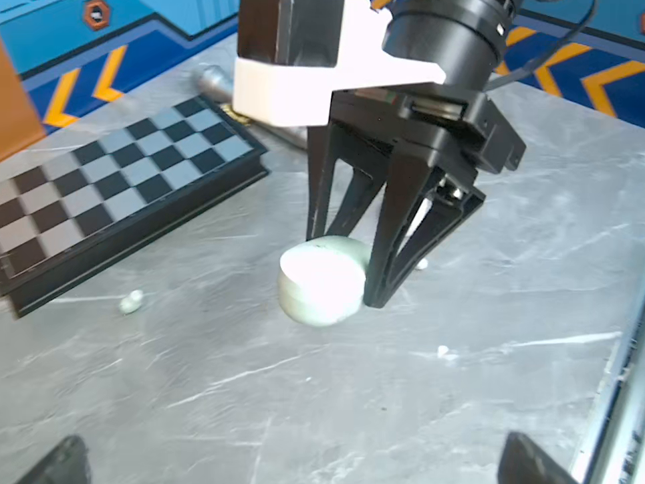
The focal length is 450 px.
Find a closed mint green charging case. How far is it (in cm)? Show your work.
Position in the image: (318, 283)
Edges: (314, 326), (327, 236)
Size in pixels = sqrt((327 - 314)**2 + (326 - 236)**2) = 91 px
Real size ~ 4.6 cm
Depth = focal length * real size / size in pixels = 450 * 4.6 / 91 = 22.7 cm
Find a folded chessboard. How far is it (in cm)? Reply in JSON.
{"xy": [114, 199], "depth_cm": 50.4}
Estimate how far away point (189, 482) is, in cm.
35.3
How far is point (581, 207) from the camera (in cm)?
53.3
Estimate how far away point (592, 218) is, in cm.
52.2
